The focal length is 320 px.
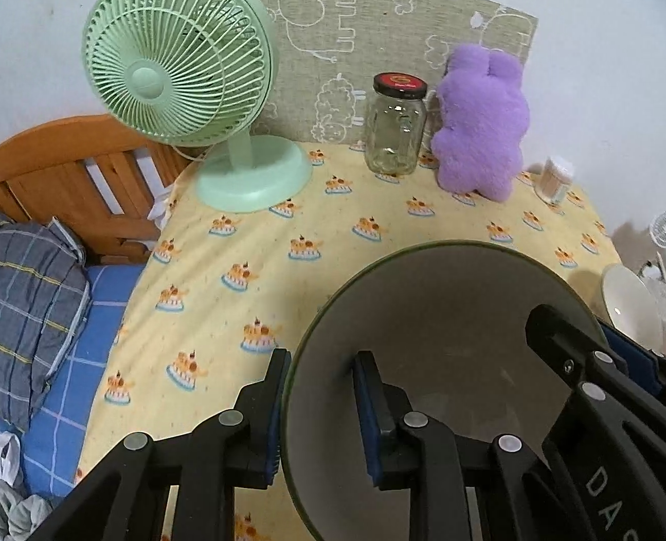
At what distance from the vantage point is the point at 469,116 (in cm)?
35.6

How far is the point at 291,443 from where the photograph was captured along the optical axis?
81 millimetres

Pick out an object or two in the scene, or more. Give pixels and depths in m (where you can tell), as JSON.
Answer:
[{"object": "yellow cake-print tablecloth", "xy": [240, 246], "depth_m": 0.366}, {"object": "plaid pillow", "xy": [14, 308]}]

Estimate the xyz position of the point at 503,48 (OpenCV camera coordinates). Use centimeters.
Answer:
(25.5, -32.8, 33.0)

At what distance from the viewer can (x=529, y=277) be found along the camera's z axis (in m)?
0.11

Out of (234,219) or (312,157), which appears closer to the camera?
(234,219)

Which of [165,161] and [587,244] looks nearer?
[587,244]

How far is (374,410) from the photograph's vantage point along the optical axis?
3.26 inches

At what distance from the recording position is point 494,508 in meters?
0.05

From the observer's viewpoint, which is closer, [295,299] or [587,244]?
[295,299]

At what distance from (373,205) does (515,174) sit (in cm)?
21.7

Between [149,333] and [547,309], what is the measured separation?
344mm

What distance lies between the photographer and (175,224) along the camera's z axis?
0.39 metres

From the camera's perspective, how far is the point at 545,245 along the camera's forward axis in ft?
1.25

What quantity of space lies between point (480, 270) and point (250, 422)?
0.327ft

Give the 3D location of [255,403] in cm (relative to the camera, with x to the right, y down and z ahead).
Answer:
(-2.3, 4.0, 8.6)

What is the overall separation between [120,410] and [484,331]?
0.32m

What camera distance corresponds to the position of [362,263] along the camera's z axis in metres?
0.35
